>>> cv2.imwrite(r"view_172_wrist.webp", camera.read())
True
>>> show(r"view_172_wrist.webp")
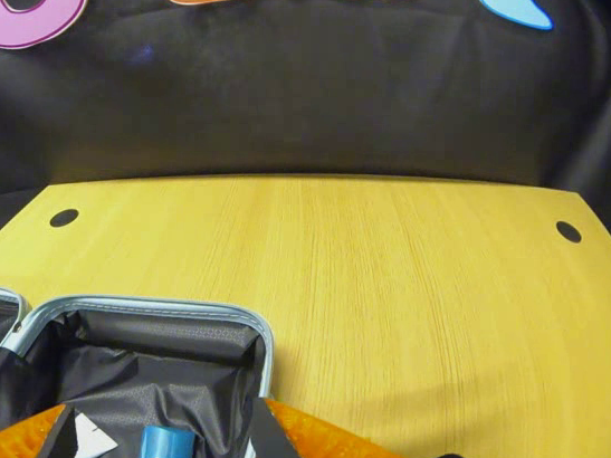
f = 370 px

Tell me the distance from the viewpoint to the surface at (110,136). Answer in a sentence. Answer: The z-distance from the camera to the surface at (110,136) is 53.8 centimeters.
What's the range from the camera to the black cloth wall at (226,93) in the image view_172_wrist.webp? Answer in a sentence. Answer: Seen from the camera, the black cloth wall at (226,93) in the image view_172_wrist.webp lies at a depth of 52.6 centimeters.
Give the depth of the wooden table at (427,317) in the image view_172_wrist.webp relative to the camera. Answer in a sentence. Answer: The z-distance from the camera to the wooden table at (427,317) in the image view_172_wrist.webp is 39.9 centimeters.
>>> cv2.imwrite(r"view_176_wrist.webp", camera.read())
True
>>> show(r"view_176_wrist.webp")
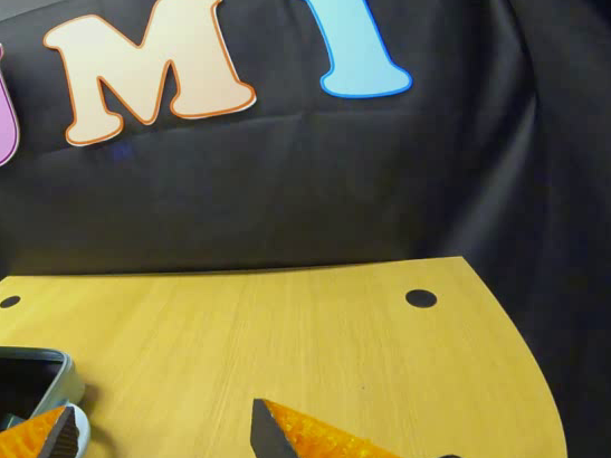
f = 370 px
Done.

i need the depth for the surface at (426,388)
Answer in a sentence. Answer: The image puts the surface at (426,388) at a depth of 44.2 centimeters.
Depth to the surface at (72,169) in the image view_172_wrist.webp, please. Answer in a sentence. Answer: The image puts the surface at (72,169) in the image view_172_wrist.webp at a depth of 56.2 centimeters.
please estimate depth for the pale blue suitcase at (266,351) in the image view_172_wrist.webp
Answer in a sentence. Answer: From the lens, the pale blue suitcase at (266,351) in the image view_172_wrist.webp is about 25.3 centimeters away.
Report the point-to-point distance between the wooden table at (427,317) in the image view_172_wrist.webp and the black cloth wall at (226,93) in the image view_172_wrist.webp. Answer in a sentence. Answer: The black cloth wall at (226,93) in the image view_172_wrist.webp lies at a distance from the wooden table at (427,317) in the image view_172_wrist.webp of about 45.5 centimeters.
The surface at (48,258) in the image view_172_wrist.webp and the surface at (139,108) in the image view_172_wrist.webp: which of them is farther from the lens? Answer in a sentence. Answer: Checking the surface at (48,258) in the image view_172_wrist.webp against the surface at (139,108) in the image view_172_wrist.webp, the farther from the camera turns out to be the surface at (139,108) in the image view_172_wrist.webp.
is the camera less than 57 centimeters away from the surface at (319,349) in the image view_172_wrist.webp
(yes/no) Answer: yes
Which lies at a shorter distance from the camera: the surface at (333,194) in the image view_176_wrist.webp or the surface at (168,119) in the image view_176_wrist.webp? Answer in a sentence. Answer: Between the surface at (333,194) in the image view_176_wrist.webp and the surface at (168,119) in the image view_176_wrist.webp, the one more in the foreground is the surface at (168,119) in the image view_176_wrist.webp.
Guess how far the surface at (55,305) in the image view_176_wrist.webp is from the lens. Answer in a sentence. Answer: Looking through the camera, the surface at (55,305) in the image view_176_wrist.webp is about 59.9 centimeters away.
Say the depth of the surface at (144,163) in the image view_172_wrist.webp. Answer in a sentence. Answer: The surface at (144,163) in the image view_172_wrist.webp is at a depth of 58.4 centimeters.
